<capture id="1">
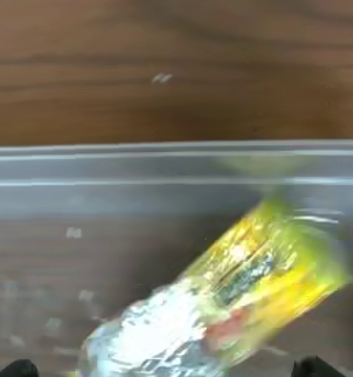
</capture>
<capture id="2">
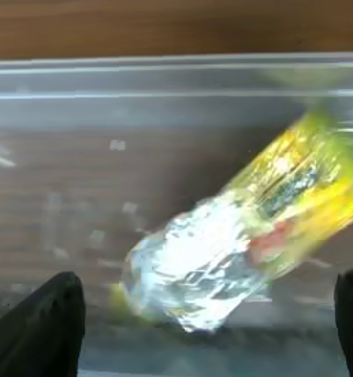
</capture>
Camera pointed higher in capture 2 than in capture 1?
No.
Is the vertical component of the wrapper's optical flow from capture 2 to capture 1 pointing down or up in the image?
Down.
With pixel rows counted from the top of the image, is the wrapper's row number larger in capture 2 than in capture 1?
No.
